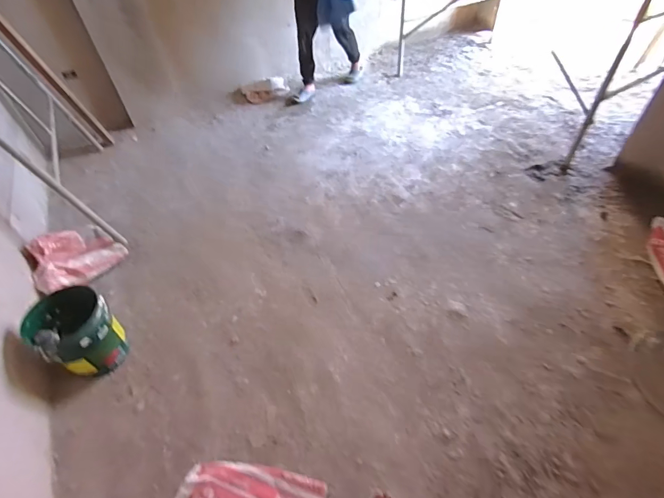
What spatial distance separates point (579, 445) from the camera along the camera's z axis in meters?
1.383

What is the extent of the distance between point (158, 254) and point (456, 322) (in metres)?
1.582

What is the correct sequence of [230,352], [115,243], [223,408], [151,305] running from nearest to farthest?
[223,408]
[230,352]
[151,305]
[115,243]

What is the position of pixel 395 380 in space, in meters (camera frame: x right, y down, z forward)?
(0.250, 0.523, 1.490)

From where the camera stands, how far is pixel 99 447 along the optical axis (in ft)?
4.551

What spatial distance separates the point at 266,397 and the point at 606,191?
7.527 ft

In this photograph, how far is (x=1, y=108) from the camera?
185.2 centimetres

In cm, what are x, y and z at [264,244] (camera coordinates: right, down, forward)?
(-38.8, -2.7, 212.3)

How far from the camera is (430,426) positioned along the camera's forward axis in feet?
4.631

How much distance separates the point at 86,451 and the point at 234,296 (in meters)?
0.832

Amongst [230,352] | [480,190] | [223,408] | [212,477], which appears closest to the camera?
[212,477]

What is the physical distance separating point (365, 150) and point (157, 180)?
1.425 metres

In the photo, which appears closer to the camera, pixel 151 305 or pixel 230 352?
pixel 230 352

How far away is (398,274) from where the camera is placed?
1.902 m

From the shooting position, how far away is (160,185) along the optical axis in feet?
7.535

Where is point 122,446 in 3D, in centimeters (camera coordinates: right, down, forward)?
(-79.6, 74.8, 139.7)

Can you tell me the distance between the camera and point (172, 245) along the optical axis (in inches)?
81.51

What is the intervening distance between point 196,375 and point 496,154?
2362mm

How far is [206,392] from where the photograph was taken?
4.971 ft

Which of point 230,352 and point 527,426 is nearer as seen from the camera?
point 527,426

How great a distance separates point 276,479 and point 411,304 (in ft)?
2.980

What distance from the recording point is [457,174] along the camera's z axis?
2.479 meters
